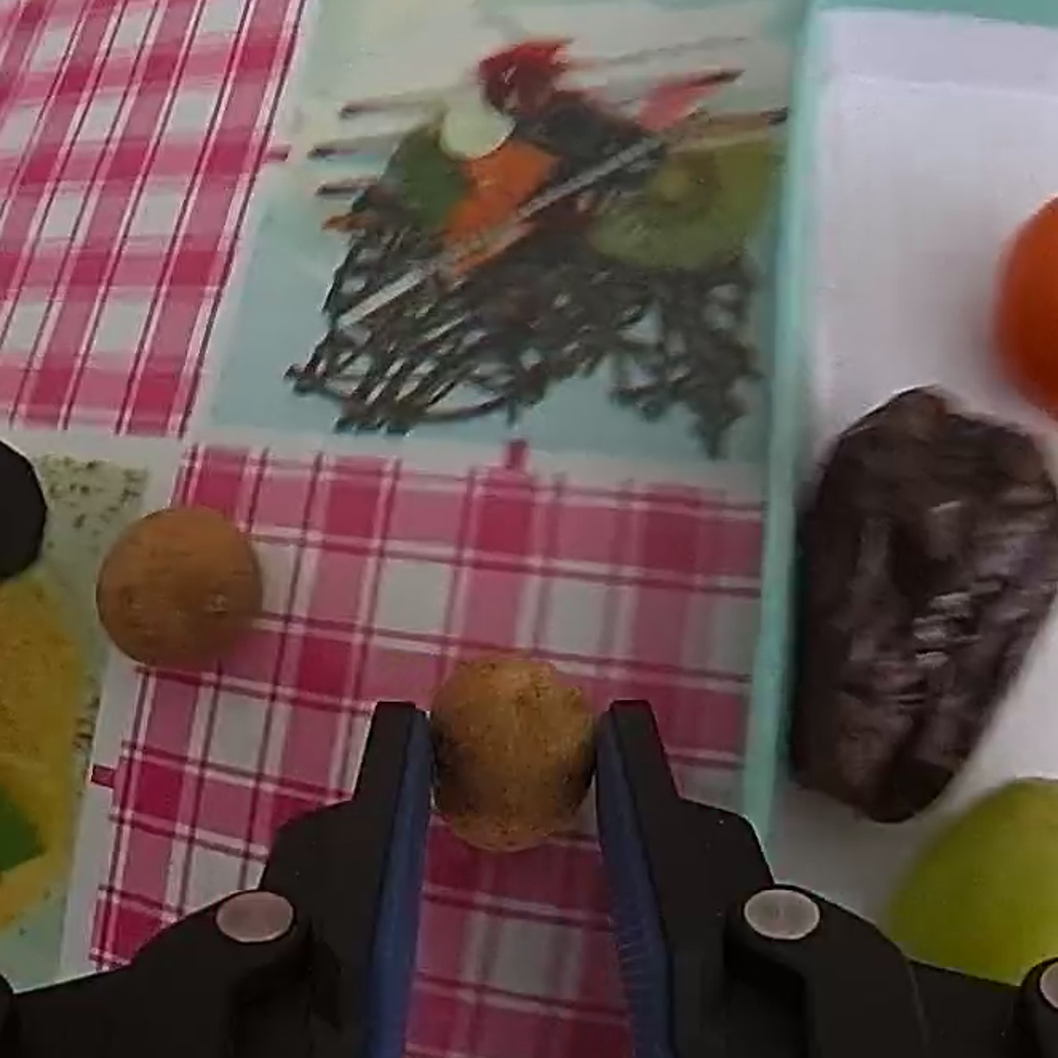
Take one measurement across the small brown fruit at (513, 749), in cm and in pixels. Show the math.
Physical size ≈ 2.6 cm
Endpoints: (513, 652), (513, 851)
Size in pixels = 851 − 652 = 199 px
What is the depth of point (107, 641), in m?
0.163
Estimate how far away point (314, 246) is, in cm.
17.9
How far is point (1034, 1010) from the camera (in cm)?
6.1
